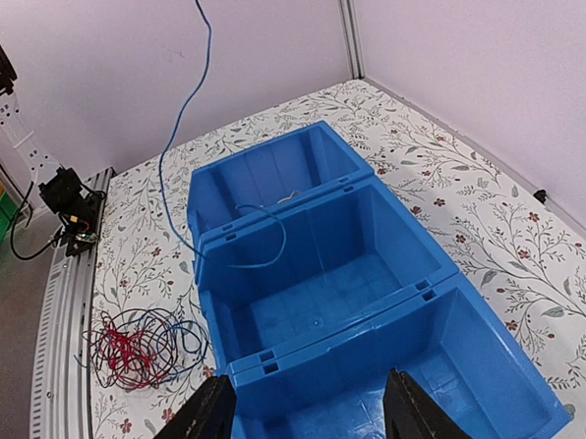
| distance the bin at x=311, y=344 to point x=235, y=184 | 11.6 inches |
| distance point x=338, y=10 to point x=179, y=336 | 32.7 inches |
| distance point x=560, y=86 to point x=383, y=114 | 15.3 inches |
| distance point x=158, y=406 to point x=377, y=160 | 19.6 inches |
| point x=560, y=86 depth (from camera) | 12.7 inches |
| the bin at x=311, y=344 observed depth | 9.5 inches |
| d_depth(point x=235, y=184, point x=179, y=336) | 3.1 inches |
